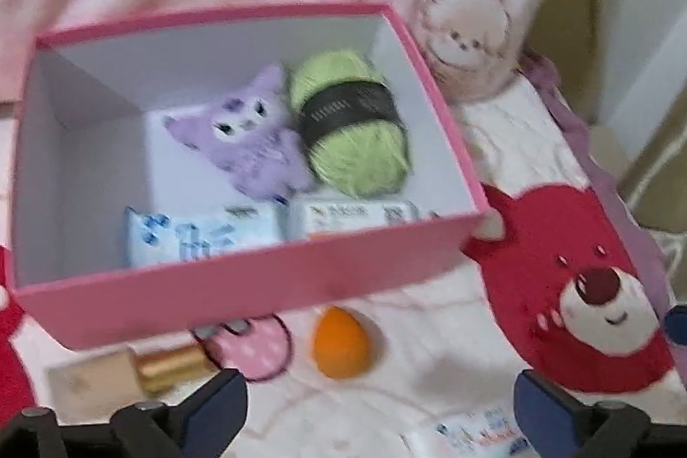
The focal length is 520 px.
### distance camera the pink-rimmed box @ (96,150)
Roughly 37.7 cm

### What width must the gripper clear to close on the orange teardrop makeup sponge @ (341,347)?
Roughly 4.0 cm

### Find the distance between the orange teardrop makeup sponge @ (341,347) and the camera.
Roughly 33.9 cm

